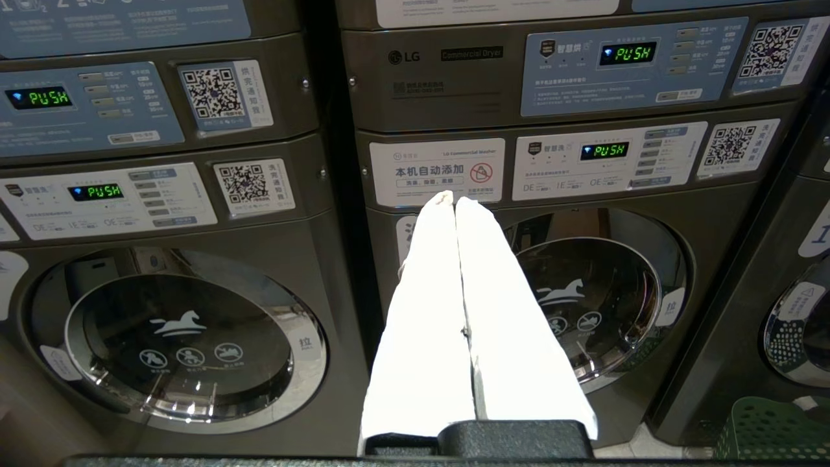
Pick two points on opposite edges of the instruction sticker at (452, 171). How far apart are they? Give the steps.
Real size ≈ 19.0 cm
Edges: (374, 175), (503, 170)
Size in the image = √((503 - 374)² + (175 - 170)²) = 129 px
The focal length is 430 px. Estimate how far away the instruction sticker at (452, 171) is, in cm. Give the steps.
Distance from the camera = focal length × real size / size in the image = 430 × 19.0 / 129 = 63.3 cm
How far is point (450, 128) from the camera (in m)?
0.585
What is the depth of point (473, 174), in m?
0.629
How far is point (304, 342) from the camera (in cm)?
84.4
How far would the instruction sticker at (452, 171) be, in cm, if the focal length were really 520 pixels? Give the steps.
Distance from the camera = focal length × real size / size in the image = 520 × 19.0 / 129 = 76.6 cm
